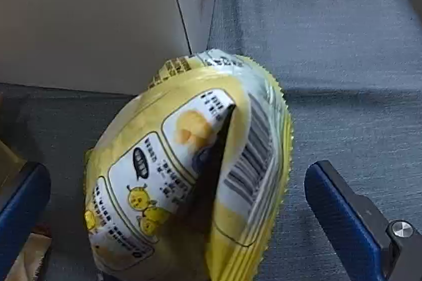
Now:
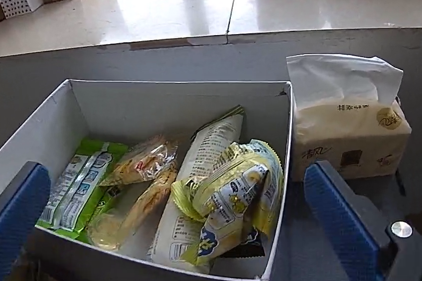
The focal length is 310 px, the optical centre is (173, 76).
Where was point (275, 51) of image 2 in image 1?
out of view
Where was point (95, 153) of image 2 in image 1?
out of view
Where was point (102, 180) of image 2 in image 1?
out of view
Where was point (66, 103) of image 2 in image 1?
out of view
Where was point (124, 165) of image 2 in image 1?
out of view
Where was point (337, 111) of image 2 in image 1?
out of view
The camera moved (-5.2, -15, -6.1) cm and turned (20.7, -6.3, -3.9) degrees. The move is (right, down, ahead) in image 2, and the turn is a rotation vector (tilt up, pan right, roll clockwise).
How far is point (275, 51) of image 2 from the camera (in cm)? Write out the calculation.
In image 1: out of view, so can't triangulate
Estimated depth ≈ 38.8 cm
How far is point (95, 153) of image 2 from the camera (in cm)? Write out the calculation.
In image 1: out of view, so can't triangulate
Estimated depth ≈ 39.4 cm
